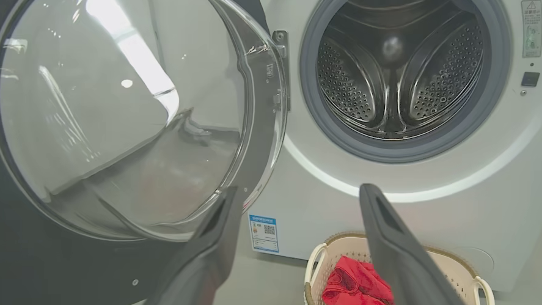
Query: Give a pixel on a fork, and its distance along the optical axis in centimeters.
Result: not in frame
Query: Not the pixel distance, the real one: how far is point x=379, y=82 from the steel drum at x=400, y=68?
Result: approximately 4.4cm
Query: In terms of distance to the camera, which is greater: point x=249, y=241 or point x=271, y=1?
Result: point x=249, y=241
